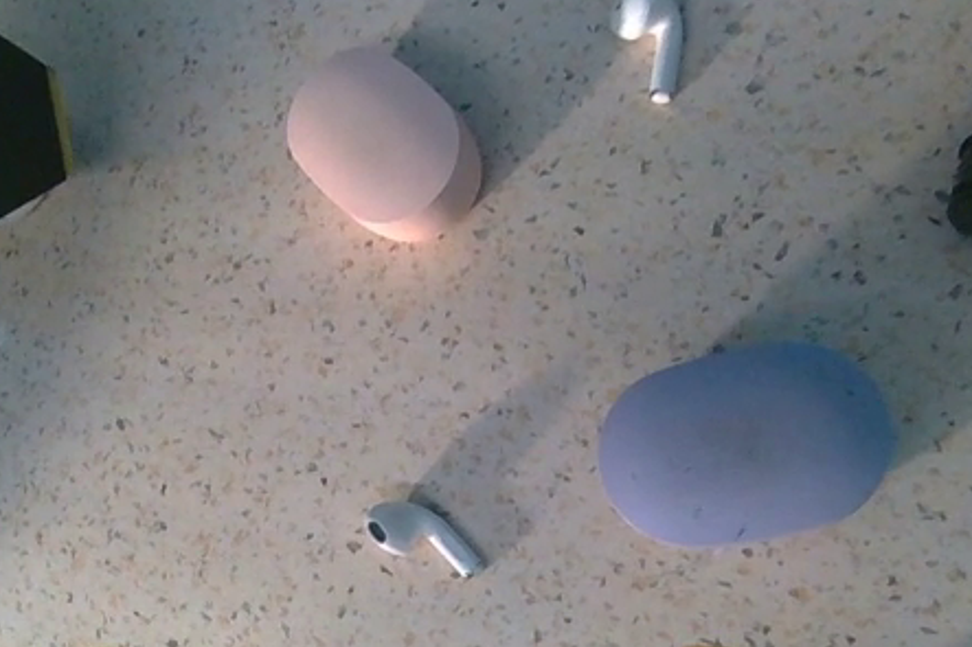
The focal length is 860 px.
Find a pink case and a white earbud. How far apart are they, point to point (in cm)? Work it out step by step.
Pink case: pixel (376, 137), depth: about 23.0 cm
White earbud: pixel (648, 9), depth: about 21.8 cm
Gap across the image: about 7.6 cm
Depth gap = 23.0 - 21.8 = 1.2 cm
Total distance = sqrt(gap across the image^2 + depth gap^2) = sqrt(7.6^2 + 1.2^2) = 7.7 cm
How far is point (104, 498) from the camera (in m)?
0.29
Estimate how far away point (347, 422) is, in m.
0.25
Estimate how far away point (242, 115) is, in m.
0.28
